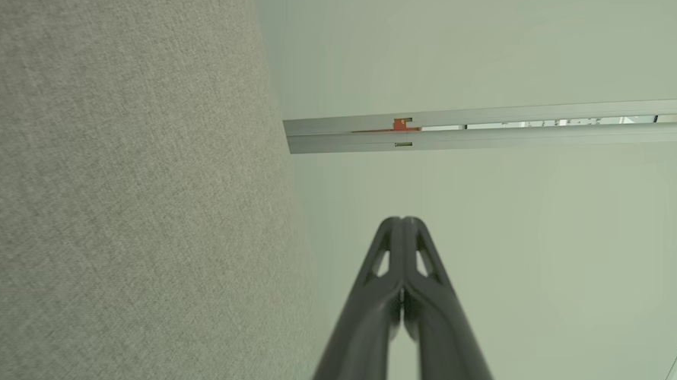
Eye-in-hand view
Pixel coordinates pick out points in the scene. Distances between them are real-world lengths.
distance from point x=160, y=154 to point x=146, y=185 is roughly 2 cm
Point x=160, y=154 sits 23 cm from the camera.
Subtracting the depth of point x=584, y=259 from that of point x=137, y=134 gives -55 cm.
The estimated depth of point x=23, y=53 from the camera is 16 cm.
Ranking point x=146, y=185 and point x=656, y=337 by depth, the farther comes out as point x=656, y=337.
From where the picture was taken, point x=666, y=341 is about 80 cm away.
